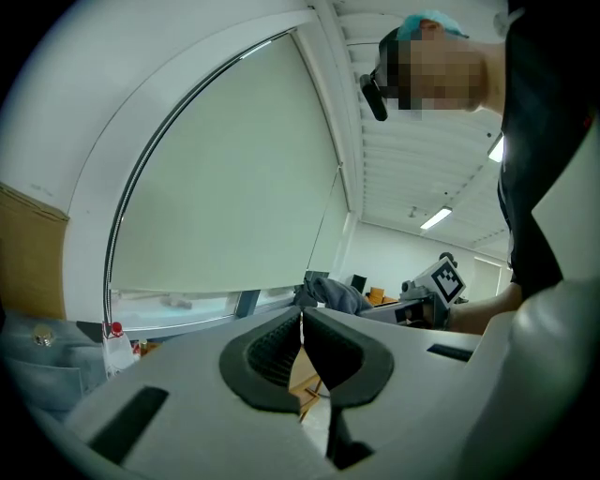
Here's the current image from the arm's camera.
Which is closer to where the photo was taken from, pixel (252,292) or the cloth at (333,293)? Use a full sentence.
Comparing how far pixel (252,292) and the cloth at (333,293) are from the camera, the nearer is the cloth at (333,293).
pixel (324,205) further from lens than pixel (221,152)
Yes.
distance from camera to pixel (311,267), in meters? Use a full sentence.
The distance between the lens and pixel (311,267) is 1.966 metres.
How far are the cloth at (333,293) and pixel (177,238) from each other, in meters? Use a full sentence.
The straight-line distance between the cloth at (333,293) and pixel (177,238) is 0.598 metres.
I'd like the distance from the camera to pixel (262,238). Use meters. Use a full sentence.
From where the picture was taken, pixel (262,238) is about 0.925 metres away.
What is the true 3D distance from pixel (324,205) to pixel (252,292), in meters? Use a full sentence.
distance from pixel (324,205) to pixel (252,292) is roughly 1.420 metres
